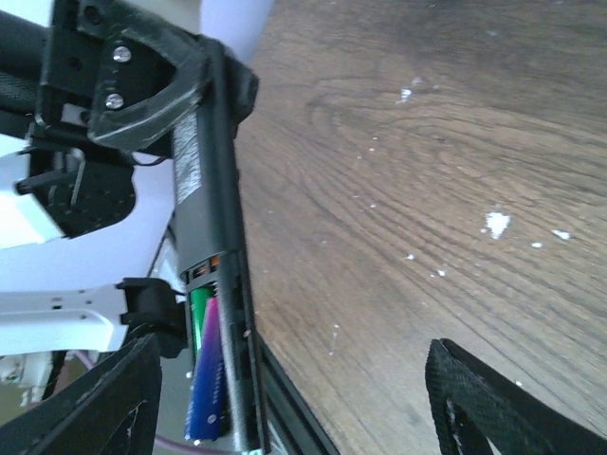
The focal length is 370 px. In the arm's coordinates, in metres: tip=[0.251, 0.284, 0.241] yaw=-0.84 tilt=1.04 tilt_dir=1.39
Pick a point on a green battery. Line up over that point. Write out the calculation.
Green battery: at (199, 296)
Where the gripper would land: (555, 353)
Offset right in the image ≈ -0.049 m
Offset up in the image ≈ 0.021 m
Image right, in the arm's axes = (cos(yaw), sin(yaw)) = (cos(-0.84), sin(-0.84)) = (0.667, -0.745)
Image up, in the arm's axes = (-sin(yaw), cos(yaw)) = (0.745, 0.667)
Move = offset right × image right + offset up × image up = -0.049 × (0.667, -0.745) + 0.021 × (0.745, 0.667) = (-0.017, 0.051) m
New position = tip + move = (0.251, 0.284) + (-0.017, 0.051) = (0.234, 0.335) m
Length of the move = √((-0.017)² + 0.051²) = 0.054 m
Lined up already (within 0.02 m)? 0.054 ≥ 0.02, so no
